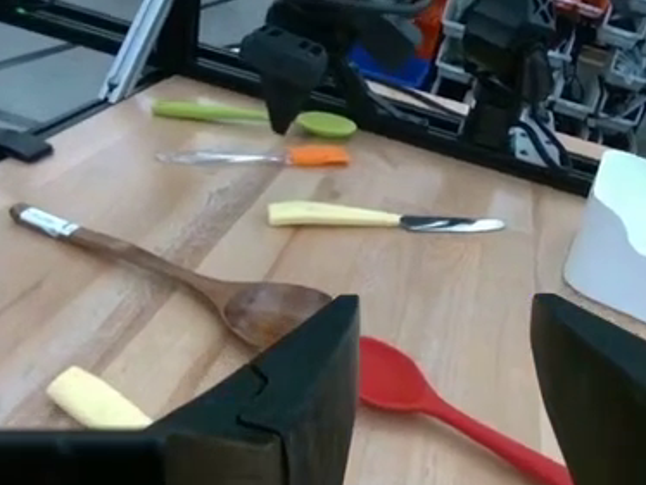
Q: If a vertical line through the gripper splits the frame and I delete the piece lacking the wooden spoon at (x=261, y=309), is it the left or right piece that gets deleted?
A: Right.
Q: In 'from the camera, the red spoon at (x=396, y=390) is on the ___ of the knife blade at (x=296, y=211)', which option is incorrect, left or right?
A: Left.
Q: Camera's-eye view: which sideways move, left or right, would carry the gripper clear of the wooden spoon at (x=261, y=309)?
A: Right.
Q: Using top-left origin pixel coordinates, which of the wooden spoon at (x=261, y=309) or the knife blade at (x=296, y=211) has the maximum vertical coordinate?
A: The wooden spoon.
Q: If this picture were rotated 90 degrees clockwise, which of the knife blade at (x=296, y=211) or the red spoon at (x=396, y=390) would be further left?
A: The red spoon.
